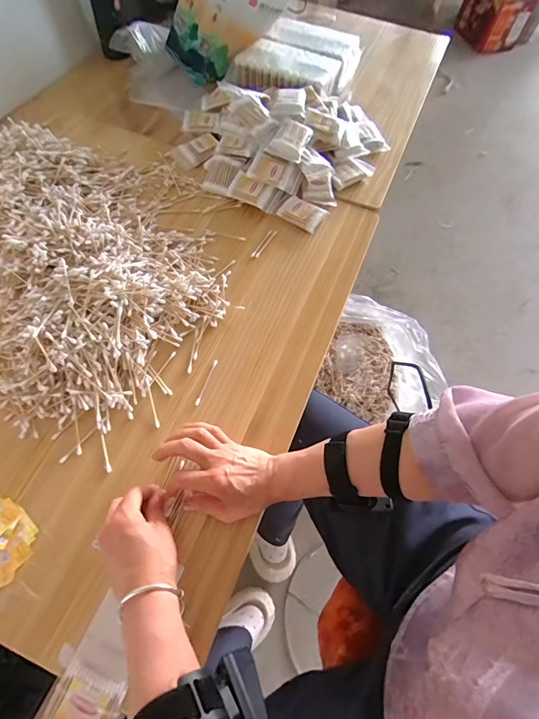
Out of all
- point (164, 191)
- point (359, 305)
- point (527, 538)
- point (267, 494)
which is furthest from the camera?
point (359, 305)

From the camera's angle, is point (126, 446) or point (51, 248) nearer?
point (126, 446)

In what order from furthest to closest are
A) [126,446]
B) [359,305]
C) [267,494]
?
[359,305]
[126,446]
[267,494]

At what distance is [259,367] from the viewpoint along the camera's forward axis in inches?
21.59

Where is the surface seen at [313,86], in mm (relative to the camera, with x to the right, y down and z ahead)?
(94, -588, 786)

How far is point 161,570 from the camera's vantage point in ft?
1.148

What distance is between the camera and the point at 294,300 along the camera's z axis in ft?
2.014

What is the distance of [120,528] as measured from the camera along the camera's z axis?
14.28 inches

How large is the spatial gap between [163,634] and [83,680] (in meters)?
0.157

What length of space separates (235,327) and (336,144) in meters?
0.468

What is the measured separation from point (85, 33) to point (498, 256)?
146.5cm

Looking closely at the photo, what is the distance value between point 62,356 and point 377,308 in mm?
831

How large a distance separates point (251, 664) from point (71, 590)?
229 millimetres

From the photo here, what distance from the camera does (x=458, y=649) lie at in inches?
9.11

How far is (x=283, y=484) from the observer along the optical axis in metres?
0.417

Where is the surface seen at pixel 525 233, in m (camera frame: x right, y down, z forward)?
(1.007, -0.495, 1.441)

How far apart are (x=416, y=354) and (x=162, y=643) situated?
2.805 feet

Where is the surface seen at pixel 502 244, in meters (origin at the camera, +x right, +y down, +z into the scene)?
(0.900, -0.442, 1.411)

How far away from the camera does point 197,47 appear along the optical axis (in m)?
0.816

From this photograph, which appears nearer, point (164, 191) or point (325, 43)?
point (164, 191)

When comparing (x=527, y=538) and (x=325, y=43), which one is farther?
(x=325, y=43)

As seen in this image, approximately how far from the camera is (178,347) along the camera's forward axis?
0.558 m

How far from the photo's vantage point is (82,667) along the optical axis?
14.93 inches
